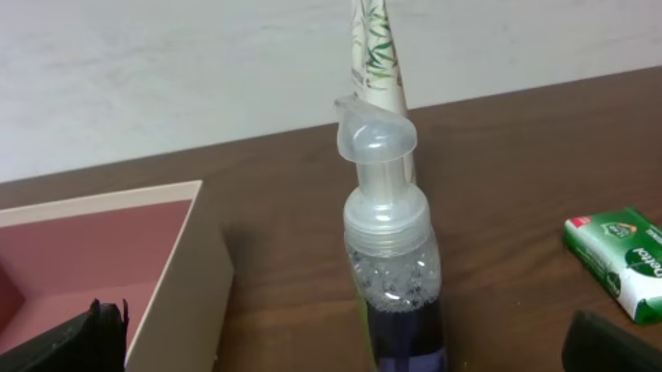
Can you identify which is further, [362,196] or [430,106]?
[430,106]

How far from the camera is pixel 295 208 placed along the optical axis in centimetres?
45.6

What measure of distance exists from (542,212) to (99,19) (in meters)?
0.51

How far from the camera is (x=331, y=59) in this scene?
0.56m

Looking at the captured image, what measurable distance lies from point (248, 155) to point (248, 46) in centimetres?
13.4

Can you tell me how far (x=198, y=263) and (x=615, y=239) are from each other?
0.948 ft

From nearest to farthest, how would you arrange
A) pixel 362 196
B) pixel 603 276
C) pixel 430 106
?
pixel 362 196 → pixel 603 276 → pixel 430 106

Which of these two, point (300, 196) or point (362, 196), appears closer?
point (362, 196)

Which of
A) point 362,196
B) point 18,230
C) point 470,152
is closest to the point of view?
point 362,196

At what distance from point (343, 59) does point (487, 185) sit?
243mm

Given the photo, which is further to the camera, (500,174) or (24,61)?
(24,61)

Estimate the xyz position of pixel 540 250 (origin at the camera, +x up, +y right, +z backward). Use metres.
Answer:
(-0.051, 0.166, -0.349)

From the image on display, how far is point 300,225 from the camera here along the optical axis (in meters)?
0.43

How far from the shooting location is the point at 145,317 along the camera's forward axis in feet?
0.73

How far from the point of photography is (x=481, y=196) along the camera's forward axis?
423mm

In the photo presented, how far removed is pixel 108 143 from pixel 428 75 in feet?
1.42

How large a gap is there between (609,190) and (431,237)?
286 millimetres

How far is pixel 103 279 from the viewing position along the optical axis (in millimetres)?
375

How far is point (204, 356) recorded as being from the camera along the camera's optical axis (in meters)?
0.29

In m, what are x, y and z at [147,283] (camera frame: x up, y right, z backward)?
(-0.081, -0.153, -0.378)

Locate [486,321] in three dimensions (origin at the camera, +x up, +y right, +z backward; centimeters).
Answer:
(-9.2, 10.6, -30.1)

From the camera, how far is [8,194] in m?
0.58

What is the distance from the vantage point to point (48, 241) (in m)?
0.35
